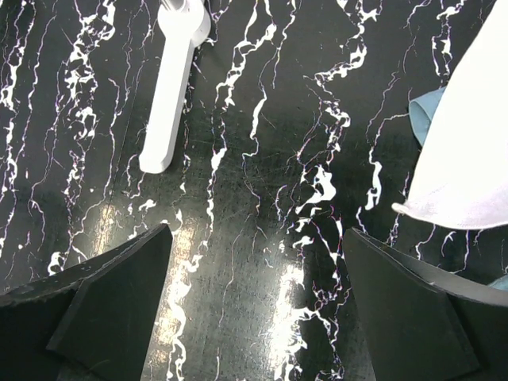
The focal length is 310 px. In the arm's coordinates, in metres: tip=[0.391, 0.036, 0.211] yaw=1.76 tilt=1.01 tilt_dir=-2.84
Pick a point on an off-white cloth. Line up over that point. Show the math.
Off-white cloth: at (459, 186)
Going straight down, the gripper lands at: (287, 233)
Error right in the picture ≈ 0.151 m
Error up in the picture ≈ 0.037 m
Picture right, in the arm's axes = (cos(yaw), sin(yaw)) = (cos(1.76), sin(1.76)) = (-0.188, 0.982)
Picture up, in the arm's axes = (-sin(yaw), cos(yaw)) = (-0.982, -0.188)
Move = error right × picture right + error up × picture up = 0.151 × (-0.188, 0.982) + 0.037 × (-0.982, -0.188) = (-0.065, 0.141) m
Goal = tip + move = (0.391, 0.036) + (-0.065, 0.141) = (0.326, 0.177) m
Distance to move = √((-0.065)² + 0.141²) = 0.155 m
Lined up before the move (within 0.02 m)? 0.155 ≥ 0.02, so no
